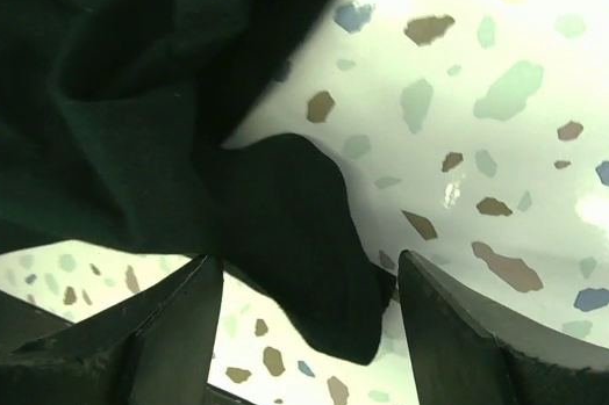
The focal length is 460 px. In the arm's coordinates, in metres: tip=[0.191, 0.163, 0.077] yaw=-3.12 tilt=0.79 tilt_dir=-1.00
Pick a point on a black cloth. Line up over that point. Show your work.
Black cloth: at (104, 48)
Where the gripper would land: (380, 216)
Offset right in the image ~ -0.103 m
Offset up in the image ~ 0.072 m
Image right, in the arm's axes = (cos(yaw), sin(yaw)) = (cos(-3.12), sin(-3.12)) = (-1.000, -0.022)
Image up, in the arm's axes = (-sin(yaw), cos(yaw)) = (0.022, -1.000)
Move = offset right * image right + offset up * image up = -0.103 * (-1.000, -0.022) + 0.072 * (0.022, -1.000) = (0.105, -0.070) m
Target = tip + move = (0.191, 0.163) + (0.105, -0.070) = (0.296, 0.093) m
Length of the move = sqrt(0.105**2 + (-0.070)**2) = 0.126 m
Lined up already (within 0.02 m)? 0.126 >= 0.02, so no
